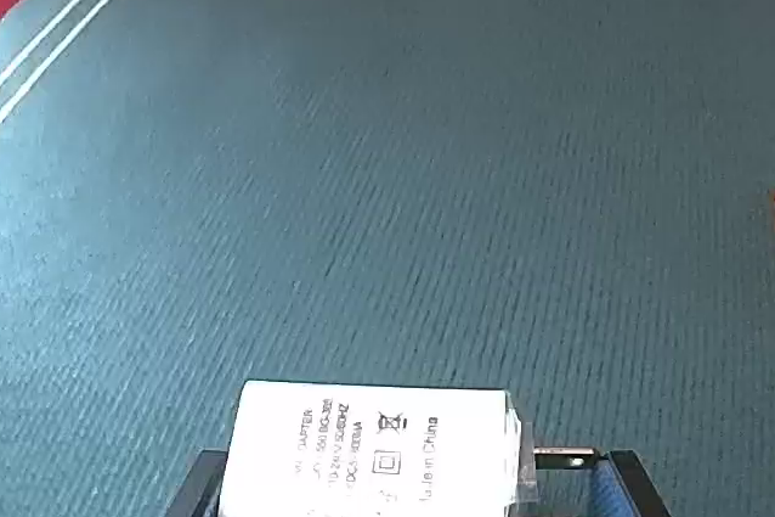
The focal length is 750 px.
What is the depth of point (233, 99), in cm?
21.1
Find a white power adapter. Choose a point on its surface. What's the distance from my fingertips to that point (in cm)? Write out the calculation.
Where the fingertips would meet: pixel (423, 466), depth ≈ 13.1 cm
White power adapter: pixel (408, 488), depth ≈ 10.2 cm
Forward = object depth - fingertip depth = 10.2 - 13.1 = -2.9 cm
Right of the fingertips ≈ -0.2 cm
Down from the fingertips ≈ -0.4 cm
Total distance = sqrt(forward^2 + right^2 + down^2) = sqrt((-2.9)^2 + (-0.2)^2 + (-0.4)^2) = 2.9 cm
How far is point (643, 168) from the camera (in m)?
0.190
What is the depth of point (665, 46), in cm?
22.9
